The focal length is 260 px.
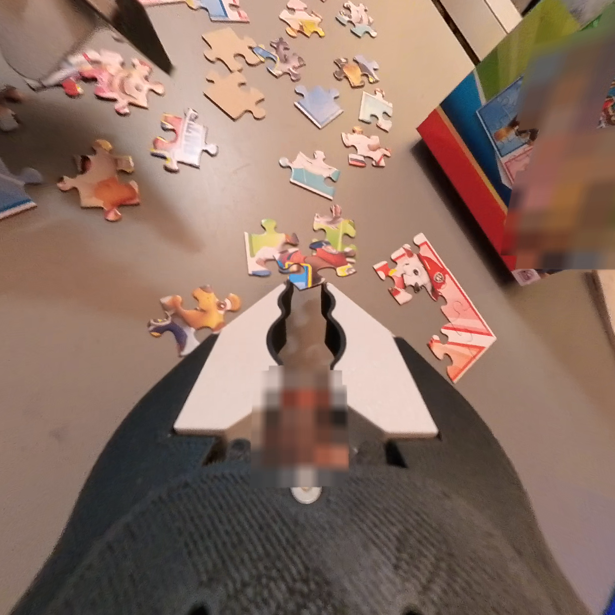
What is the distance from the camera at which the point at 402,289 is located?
0.218m

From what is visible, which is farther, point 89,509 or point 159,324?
point 159,324

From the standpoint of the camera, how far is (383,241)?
22.5 centimetres

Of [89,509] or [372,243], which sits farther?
[372,243]

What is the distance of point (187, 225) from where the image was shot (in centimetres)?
18.0

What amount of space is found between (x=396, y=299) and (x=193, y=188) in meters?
0.177

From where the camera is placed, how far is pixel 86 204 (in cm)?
16.3

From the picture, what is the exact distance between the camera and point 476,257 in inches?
9.87

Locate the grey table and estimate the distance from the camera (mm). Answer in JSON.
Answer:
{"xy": [100, 366], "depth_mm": 147}

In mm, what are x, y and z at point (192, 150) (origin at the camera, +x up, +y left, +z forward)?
(117, 85, 192)

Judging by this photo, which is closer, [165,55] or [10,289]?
[165,55]

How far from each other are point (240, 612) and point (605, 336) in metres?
0.408

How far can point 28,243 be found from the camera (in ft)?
0.495

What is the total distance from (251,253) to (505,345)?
9.40 inches

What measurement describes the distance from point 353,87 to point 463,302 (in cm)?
23.6

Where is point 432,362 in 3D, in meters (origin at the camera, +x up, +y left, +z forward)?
(-0.045, -0.102, 0.210)

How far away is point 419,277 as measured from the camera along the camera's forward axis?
225mm

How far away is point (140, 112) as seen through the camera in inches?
7.43
